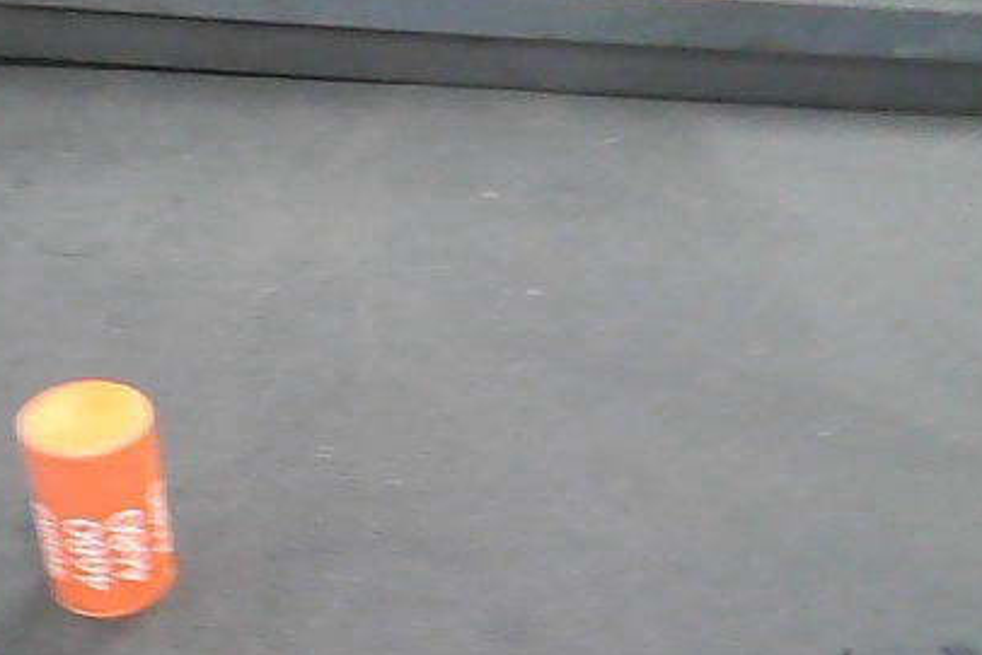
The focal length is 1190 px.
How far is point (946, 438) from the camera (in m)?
0.566
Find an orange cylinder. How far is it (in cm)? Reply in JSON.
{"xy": [88, 429], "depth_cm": 42.8}
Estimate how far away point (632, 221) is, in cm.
73.9
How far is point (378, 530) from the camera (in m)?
0.496
